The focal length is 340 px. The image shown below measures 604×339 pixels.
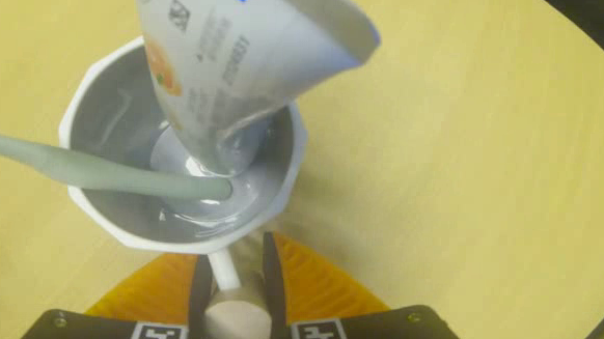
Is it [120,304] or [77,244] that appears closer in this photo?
[120,304]

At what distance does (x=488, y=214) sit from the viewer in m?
0.225

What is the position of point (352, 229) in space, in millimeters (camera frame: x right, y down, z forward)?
(34, 46, 217)

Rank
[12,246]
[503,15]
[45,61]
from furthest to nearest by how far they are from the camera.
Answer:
[503,15]
[45,61]
[12,246]

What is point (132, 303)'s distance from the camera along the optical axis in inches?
3.60

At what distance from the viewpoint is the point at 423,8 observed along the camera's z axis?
0.248 meters

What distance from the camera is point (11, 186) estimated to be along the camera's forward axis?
19.2 cm

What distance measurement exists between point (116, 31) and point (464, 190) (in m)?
0.307

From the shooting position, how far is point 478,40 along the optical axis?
0.248 metres

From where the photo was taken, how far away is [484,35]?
249mm

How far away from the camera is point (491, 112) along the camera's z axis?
0.781 ft

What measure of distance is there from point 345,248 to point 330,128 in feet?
0.302

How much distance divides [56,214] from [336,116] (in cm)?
22.0

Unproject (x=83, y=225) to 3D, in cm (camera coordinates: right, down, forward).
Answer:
(-14.9, 5.4, 19.8)

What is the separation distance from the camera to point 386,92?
233 millimetres

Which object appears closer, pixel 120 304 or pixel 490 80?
pixel 120 304

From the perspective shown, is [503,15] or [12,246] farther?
[503,15]

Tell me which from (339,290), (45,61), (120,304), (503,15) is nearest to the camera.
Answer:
(120,304)

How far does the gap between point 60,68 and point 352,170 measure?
0.247 metres

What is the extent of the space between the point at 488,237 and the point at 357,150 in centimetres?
13.2

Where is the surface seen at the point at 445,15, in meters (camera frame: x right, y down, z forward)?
(0.137, -0.144, 0.249)

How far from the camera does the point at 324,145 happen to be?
0.223 metres

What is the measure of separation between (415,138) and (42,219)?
0.283 m
